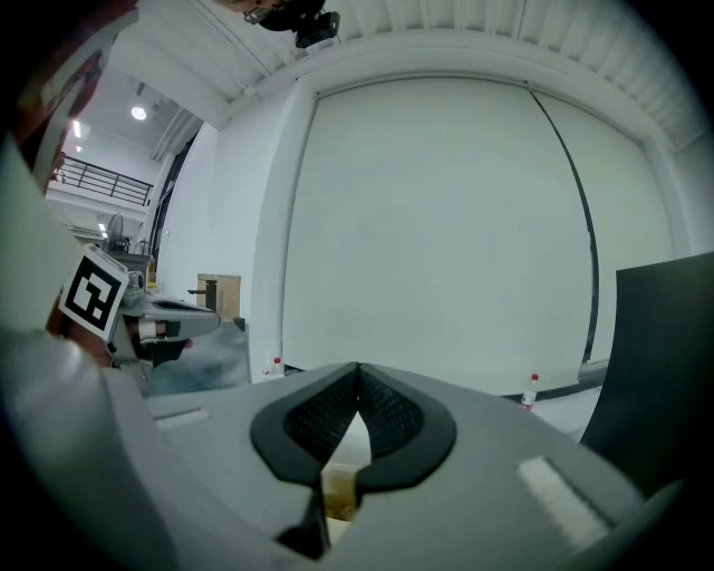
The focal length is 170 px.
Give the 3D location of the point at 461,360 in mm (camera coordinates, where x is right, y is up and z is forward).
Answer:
(455, -353, 643)

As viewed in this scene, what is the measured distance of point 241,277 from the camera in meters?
0.754

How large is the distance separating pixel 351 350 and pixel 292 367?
440 millimetres

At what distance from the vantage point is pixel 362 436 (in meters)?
0.538

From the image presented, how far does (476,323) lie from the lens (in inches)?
24.87

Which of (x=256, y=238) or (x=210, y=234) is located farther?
(x=210, y=234)

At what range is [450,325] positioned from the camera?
0.667 metres

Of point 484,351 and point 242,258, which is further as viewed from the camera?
point 242,258

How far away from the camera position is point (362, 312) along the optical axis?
2.558 feet

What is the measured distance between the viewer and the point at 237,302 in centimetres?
75.2

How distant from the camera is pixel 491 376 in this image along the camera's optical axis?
0.594m

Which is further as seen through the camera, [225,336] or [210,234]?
[210,234]

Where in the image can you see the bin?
(337, 499)

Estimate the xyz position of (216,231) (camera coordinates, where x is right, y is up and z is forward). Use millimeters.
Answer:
(-926, 328, 885)

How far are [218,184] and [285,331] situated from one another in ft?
4.042

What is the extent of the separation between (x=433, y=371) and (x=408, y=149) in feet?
3.641

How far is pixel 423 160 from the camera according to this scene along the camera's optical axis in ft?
2.349

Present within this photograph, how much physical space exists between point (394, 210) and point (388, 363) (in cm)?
71.7
